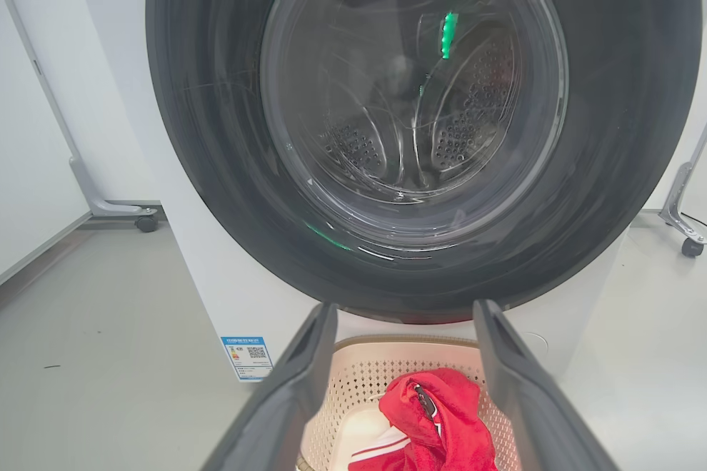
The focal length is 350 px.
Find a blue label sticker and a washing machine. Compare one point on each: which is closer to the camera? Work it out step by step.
Blue label sticker: at (246, 348), depth ≈ 54.1 cm
Washing machine: at (408, 150), depth ≈ 42.9 cm
Depths: 42.9 < 54.1
Closer: washing machine
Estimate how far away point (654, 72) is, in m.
0.28
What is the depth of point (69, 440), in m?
0.51
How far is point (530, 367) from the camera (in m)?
0.07
